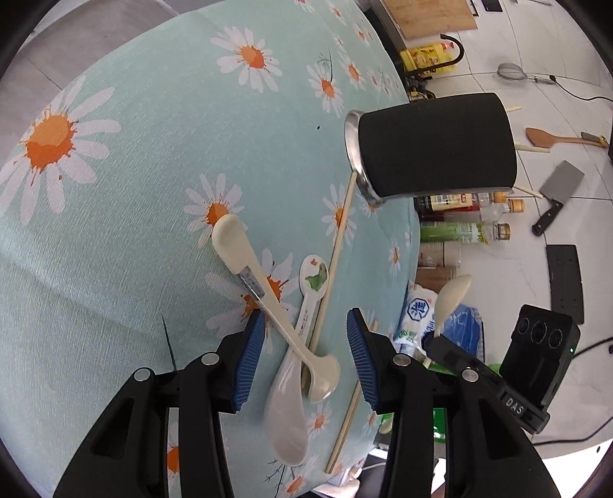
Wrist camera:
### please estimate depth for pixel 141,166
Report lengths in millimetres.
Roughly 75 millimetres.

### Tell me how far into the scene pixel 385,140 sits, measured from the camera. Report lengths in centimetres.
Approximately 19.9 centimetres.

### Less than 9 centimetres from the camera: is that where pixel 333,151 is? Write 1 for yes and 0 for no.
0

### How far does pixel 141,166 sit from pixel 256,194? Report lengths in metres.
Best guess: 0.065 metres.

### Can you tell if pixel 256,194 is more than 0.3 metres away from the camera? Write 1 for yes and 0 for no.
0

